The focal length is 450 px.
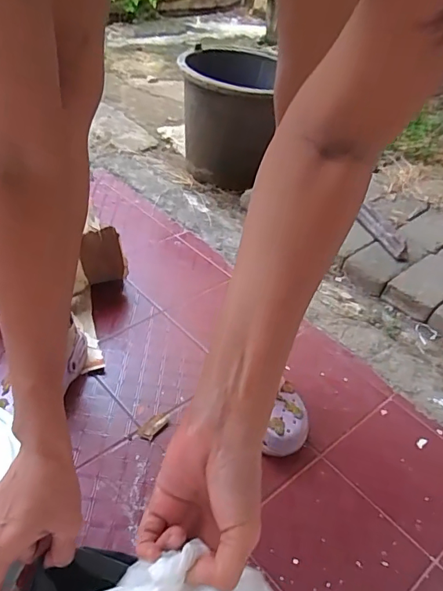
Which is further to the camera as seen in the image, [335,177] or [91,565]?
[91,565]

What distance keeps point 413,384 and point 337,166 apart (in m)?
0.68

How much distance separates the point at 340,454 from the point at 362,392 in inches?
6.29

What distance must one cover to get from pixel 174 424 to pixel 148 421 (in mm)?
42

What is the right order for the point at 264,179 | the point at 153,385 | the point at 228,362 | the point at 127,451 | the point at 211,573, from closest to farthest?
the point at 211,573
the point at 228,362
the point at 264,179
the point at 127,451
the point at 153,385

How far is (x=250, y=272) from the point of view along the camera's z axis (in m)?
0.32

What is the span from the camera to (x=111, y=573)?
0.36 metres

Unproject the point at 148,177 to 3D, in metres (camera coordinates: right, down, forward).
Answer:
(-0.220, -0.332, 1.359)

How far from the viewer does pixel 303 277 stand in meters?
0.32

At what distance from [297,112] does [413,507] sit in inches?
23.45

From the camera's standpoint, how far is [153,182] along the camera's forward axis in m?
1.35

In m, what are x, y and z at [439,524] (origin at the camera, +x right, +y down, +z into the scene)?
(0.313, 0.333, 0.660)

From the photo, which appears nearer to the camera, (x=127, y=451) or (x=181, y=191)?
(x=127, y=451)

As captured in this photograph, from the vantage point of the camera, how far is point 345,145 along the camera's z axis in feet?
1.08

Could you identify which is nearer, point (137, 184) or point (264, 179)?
point (264, 179)

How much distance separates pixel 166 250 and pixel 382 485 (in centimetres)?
68.2

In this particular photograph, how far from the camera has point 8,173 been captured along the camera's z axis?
1.030 feet

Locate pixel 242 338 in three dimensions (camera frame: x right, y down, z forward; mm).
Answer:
(13, 31, 306)

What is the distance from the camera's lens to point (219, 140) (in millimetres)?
1194

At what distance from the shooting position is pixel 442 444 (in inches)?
30.69

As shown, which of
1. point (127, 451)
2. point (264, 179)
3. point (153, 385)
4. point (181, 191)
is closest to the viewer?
point (264, 179)

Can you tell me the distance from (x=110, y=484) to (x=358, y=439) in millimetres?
413

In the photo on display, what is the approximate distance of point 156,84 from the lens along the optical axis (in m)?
2.10
